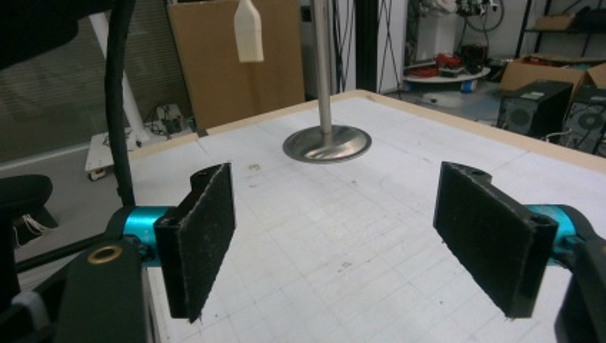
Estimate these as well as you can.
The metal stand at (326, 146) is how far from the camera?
I'd estimate 20 in.
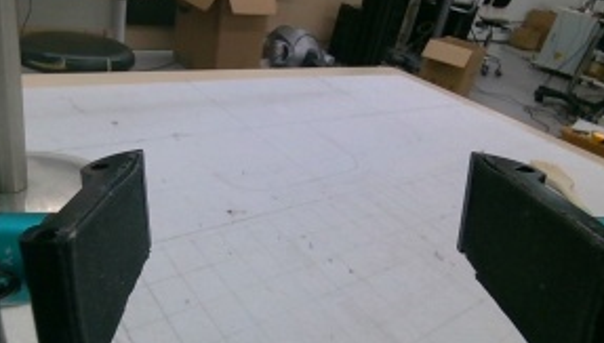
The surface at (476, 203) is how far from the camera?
I'd estimate 4 in.
